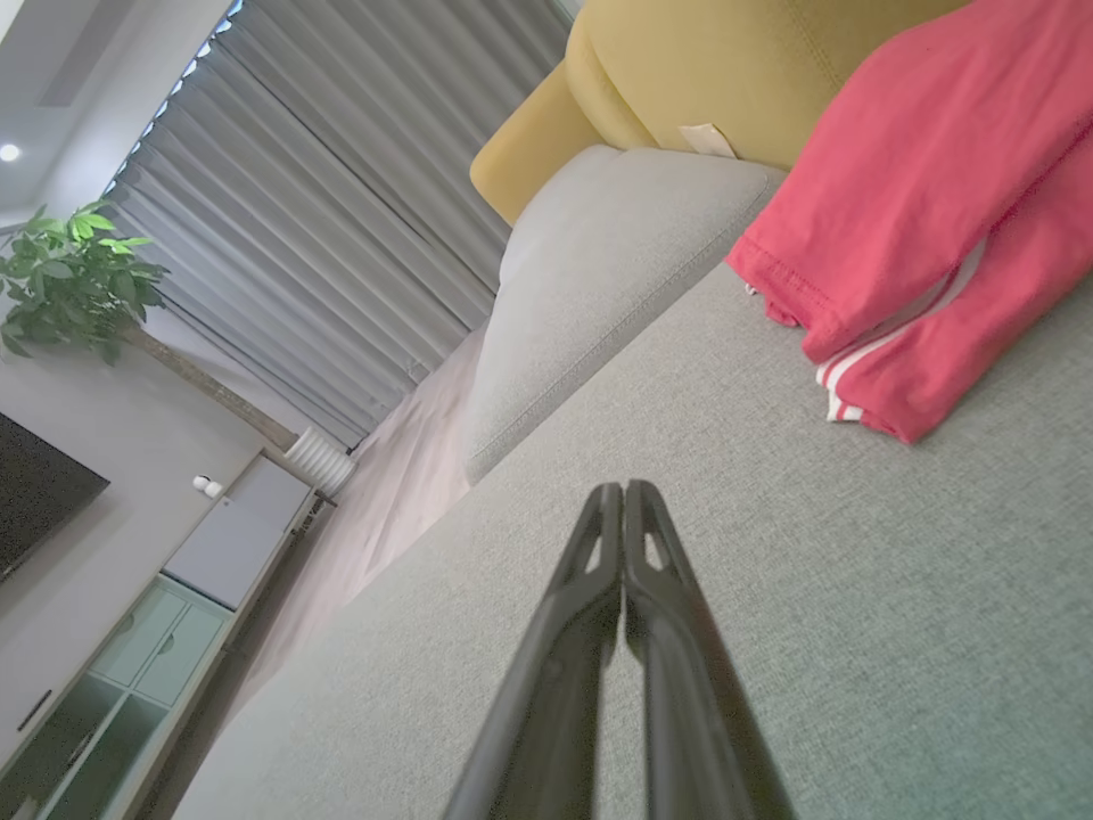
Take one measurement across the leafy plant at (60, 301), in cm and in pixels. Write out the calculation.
Real span: about 77.6 cm
Opposite edges: (11, 352), (123, 237)
Span in the image = sqrt((123 - 11)^2 + (352 - 237)^2) = 161 px
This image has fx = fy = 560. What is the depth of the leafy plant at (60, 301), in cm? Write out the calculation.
Distance from the camera = focal length * real span / span in the image = 560 * 77.6 / 161 = 269.9 cm
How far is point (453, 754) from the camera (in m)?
0.25
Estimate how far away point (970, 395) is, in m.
0.19
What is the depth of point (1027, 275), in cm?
18.0
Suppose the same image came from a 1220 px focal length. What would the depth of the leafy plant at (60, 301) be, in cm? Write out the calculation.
Distance from the camera = focal length * real span / span in the image = 1220 * 77.6 / 161 = 588.0 cm
